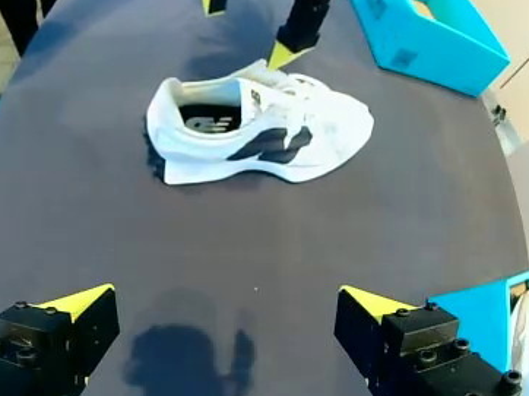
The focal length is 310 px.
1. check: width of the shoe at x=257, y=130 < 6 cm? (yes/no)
No
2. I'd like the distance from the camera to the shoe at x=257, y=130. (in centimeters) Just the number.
30.0
